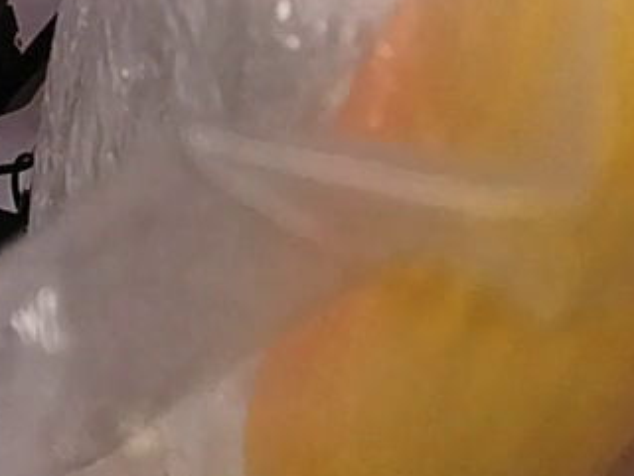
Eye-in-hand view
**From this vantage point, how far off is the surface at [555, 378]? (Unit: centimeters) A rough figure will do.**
~9 cm

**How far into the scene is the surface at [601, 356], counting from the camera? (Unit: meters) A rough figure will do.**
~0.09 m

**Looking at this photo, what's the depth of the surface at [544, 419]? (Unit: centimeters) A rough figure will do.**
~9 cm

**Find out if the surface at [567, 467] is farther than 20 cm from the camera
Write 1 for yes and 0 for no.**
0

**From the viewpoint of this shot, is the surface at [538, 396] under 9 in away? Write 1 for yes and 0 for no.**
1

